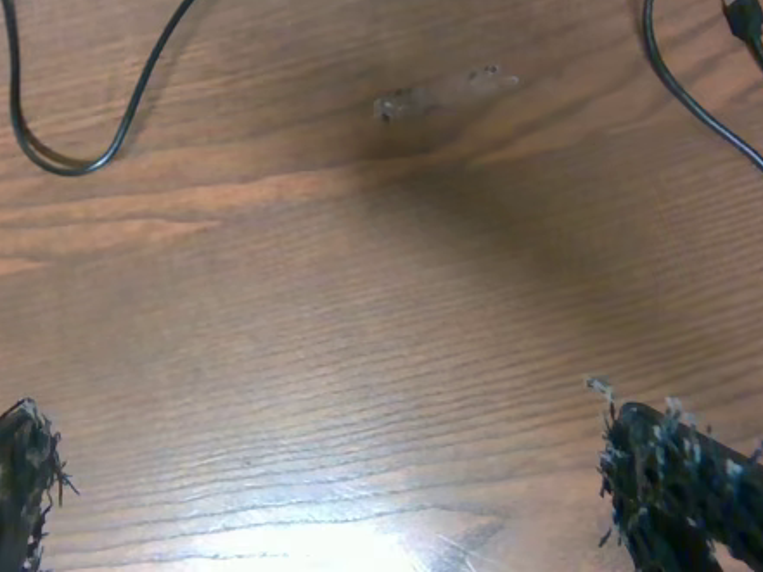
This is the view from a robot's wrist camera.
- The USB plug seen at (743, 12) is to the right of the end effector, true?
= yes
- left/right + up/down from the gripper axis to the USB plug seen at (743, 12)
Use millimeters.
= 229 to the right, 67 up
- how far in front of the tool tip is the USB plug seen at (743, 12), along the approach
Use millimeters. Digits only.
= 256
